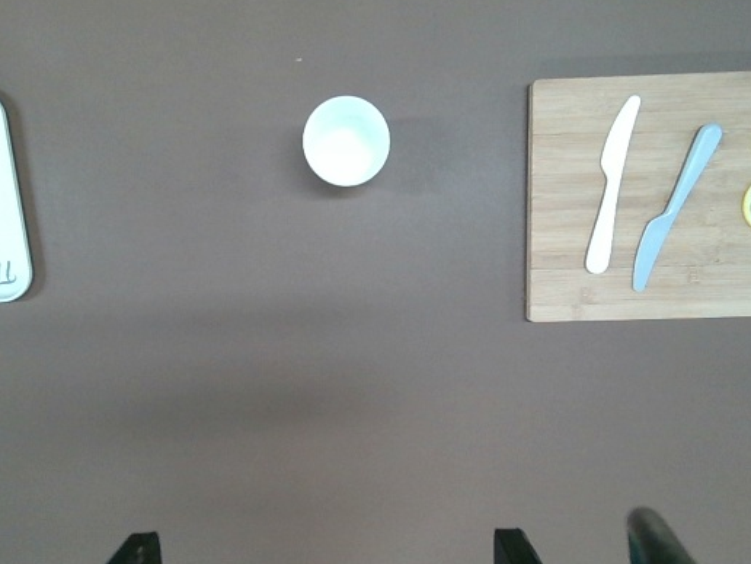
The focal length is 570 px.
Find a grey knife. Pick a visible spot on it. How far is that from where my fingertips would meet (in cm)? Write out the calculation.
Where the fingertips would meet: pixel (327, 538), depth ~ 16.4 cm
Grey knife: pixel (708, 137), depth ~ 54.4 cm
Ahead = object depth - fingertip depth = 54.4 - 16.4 = 38.0 cm
Right of the fingertips ~ 34.6 cm
Down from the fingertips ~ -25.0 cm
Total distance = sqrt(ahead**2 + right**2 + down**2) = sqrt(38.0**2 + 34.6**2 + (-25.0)**2) = 57.2 cm
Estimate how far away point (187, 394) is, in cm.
61.5
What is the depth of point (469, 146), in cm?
56.7
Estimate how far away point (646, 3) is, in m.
0.541
